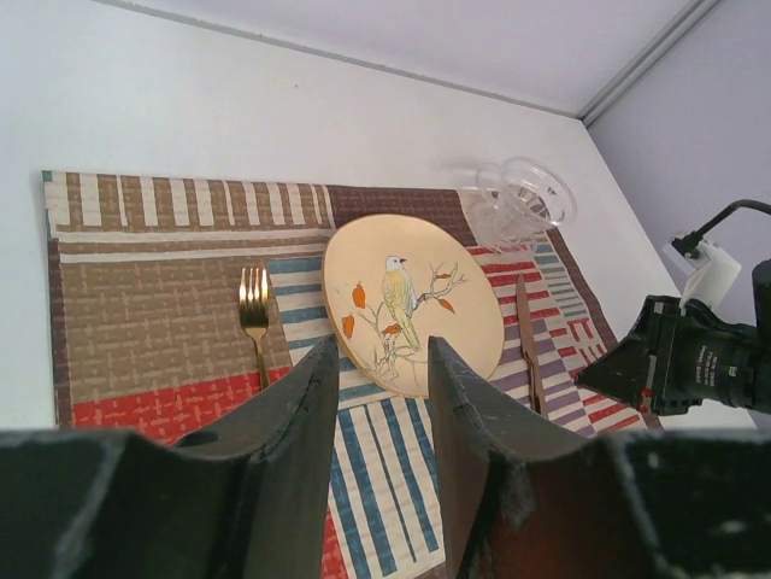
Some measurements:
- Compared with the right side of the image, does the left side show less or more of the placemat at <148, 252>?
= more
- If one arm comes in from the left edge of the photo and another from the right, which arm is farther from the placemat at <148, 252>, left or right?
= right
- Tapping the knife at <523, 308> on its right side as the camera sees it: will that move the knife at <523, 308> away from the fork at <253, 290>?
= no
- If the image were flipped so that up becomes down, which side of the fork at <253, 290> would the knife at <523, 308> be on, left or right?
= right
